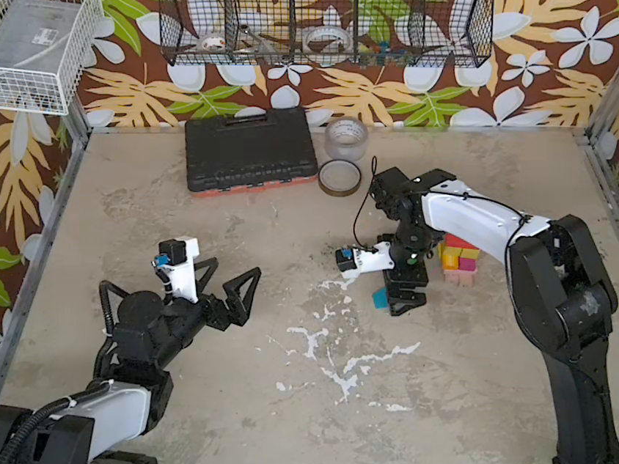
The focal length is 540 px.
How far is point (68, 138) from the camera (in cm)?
123.1
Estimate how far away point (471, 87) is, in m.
1.178
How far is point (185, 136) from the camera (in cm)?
115.7
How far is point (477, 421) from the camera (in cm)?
83.9
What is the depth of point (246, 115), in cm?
122.9
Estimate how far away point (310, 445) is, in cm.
81.8
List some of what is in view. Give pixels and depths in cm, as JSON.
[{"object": "clear tape roll", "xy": [346, 138], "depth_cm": 121.3}, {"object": "white tape roll in basket", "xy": [320, 38], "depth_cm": 99.8}, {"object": "black red tool case", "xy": [253, 151], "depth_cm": 114.6}, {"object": "white wire basket", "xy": [23, 40], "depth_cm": 87.6}]
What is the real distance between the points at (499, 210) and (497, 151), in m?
0.591
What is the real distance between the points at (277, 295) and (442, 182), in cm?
38.8
